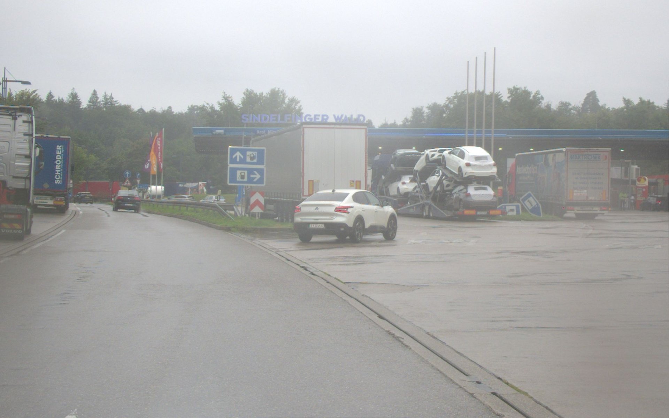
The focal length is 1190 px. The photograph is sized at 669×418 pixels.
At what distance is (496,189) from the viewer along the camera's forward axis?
58.1 m

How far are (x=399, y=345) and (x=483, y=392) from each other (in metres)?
2.73

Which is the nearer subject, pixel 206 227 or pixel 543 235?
pixel 206 227

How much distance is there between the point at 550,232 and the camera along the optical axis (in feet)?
207

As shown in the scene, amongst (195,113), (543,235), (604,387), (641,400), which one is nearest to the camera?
(641,400)

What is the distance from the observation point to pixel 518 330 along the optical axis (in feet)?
43.2

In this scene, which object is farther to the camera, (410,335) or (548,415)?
(410,335)

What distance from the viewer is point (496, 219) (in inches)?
2291

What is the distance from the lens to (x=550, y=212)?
6331cm

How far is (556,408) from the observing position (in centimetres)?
846

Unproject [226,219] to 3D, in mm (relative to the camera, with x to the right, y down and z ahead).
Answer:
(-4024, 570, 45479)

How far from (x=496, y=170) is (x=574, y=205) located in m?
7.08

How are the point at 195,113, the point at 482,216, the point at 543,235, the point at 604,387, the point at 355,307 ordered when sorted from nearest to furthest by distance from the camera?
the point at 604,387, the point at 355,307, the point at 195,113, the point at 482,216, the point at 543,235

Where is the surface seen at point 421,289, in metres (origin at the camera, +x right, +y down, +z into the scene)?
(1.37, 1.30, 18.45)

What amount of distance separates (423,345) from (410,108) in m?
33.7

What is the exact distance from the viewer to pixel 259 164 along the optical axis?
47781 millimetres

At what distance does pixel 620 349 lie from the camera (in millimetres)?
11465

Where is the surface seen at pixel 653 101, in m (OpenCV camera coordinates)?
(2.85, -0.91, 10.58)

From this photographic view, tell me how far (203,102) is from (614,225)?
28866 millimetres

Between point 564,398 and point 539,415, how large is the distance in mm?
271

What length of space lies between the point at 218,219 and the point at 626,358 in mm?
37360

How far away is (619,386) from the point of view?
943 centimetres

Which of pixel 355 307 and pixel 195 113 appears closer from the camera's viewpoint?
pixel 355 307
